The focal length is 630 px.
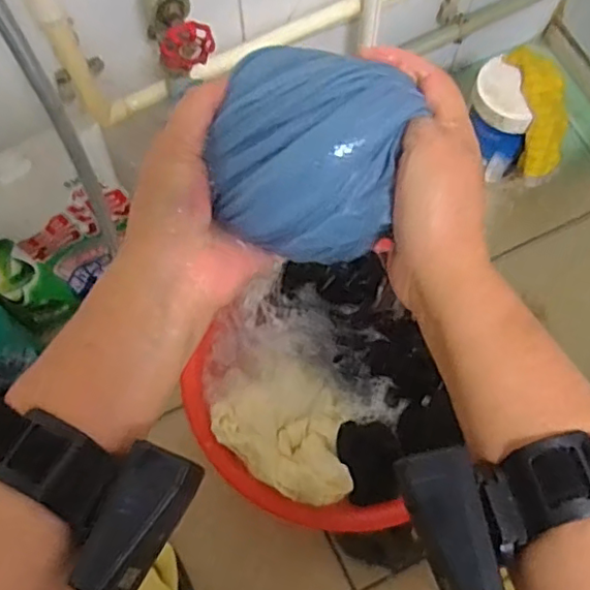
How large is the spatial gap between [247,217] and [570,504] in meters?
0.211

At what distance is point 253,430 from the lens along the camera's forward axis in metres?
0.720

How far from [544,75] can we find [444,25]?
163 millimetres

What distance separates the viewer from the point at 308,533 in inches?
30.61

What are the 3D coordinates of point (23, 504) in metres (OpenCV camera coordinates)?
(-0.122, 0.094, 0.279)

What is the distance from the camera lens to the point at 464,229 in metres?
0.308

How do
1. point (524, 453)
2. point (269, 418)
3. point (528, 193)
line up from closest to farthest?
point (524, 453)
point (269, 418)
point (528, 193)

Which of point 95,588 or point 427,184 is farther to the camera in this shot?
point 427,184

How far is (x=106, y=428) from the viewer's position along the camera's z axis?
0.310 meters

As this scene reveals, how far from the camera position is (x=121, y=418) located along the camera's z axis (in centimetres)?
31.6

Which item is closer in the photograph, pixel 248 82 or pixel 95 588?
pixel 95 588

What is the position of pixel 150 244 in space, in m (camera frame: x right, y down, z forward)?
(-0.076, -0.026, 0.333)

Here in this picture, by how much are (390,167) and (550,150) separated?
23.14 inches

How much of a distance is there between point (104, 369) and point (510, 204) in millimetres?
762

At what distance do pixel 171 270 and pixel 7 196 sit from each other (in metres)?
0.449

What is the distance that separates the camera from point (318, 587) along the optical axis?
761mm

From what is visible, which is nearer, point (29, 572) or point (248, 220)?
point (29, 572)

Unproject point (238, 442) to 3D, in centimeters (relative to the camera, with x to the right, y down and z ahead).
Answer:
(-6.3, 16.4, 69.0)

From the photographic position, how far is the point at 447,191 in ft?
1.011

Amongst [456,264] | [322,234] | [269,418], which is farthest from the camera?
[269,418]

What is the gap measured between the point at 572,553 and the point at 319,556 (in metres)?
0.572

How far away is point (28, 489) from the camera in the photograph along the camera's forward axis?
278 mm

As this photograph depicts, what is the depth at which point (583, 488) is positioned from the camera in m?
0.251
